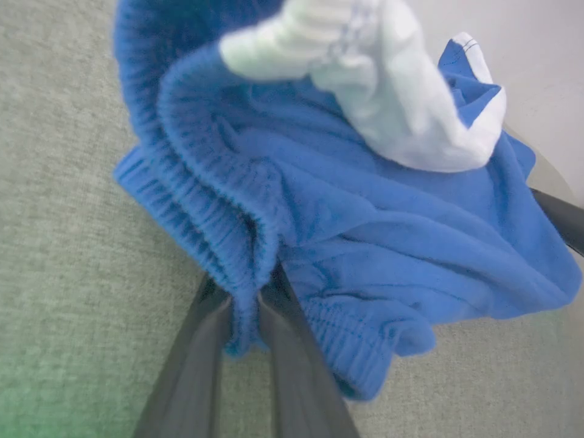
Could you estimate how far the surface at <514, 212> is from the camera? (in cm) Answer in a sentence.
The camera is separated from the surface at <514, 212> by 18.8 centimetres.
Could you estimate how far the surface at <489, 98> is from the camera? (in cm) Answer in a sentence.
The camera is separated from the surface at <489, 98> by 19.4 centimetres.
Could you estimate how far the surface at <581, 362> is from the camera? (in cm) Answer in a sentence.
The camera is separated from the surface at <581, 362> by 28.2 centimetres.
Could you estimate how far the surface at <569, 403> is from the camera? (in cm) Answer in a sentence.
The camera is separated from the surface at <569, 403> by 24.7 centimetres.
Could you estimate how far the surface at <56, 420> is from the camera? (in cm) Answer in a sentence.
The camera is separated from the surface at <56, 420> by 6.2 centimetres.
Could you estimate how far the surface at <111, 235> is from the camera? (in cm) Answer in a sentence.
The camera is separated from the surface at <111, 235> by 7.6 centimetres.
